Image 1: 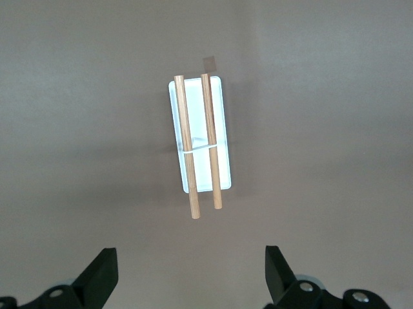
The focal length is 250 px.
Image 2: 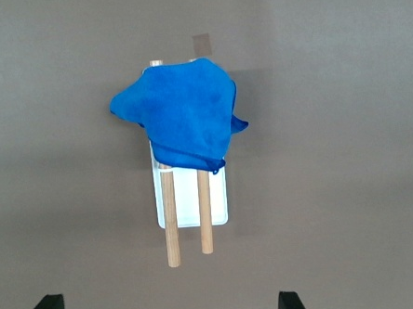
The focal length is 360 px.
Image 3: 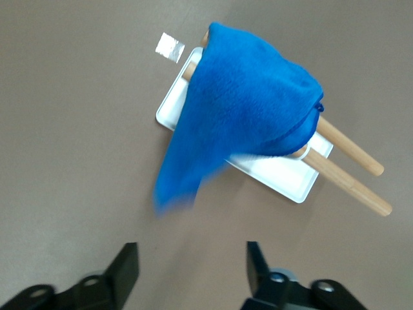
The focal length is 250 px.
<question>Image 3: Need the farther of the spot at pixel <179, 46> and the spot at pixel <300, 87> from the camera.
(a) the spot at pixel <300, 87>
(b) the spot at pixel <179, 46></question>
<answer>(b)</answer>
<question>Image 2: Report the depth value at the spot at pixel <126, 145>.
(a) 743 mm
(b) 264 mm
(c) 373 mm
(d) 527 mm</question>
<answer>(d)</answer>
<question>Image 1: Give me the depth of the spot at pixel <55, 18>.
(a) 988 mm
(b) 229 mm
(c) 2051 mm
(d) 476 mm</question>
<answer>(d)</answer>
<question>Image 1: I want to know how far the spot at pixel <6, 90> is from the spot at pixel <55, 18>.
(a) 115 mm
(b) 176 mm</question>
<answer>(b)</answer>
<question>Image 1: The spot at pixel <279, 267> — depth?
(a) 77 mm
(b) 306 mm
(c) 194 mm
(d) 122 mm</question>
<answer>(d)</answer>
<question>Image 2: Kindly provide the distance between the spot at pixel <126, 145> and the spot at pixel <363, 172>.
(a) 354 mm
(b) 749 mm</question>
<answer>(a)</answer>
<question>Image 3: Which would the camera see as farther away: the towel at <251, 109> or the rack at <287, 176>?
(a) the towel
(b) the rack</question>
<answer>(b)</answer>
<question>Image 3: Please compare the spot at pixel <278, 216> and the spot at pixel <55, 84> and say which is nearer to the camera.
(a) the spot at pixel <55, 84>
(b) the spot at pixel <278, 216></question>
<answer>(a)</answer>
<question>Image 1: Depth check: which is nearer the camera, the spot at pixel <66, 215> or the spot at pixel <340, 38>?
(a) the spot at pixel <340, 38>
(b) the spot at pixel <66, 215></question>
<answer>(a)</answer>
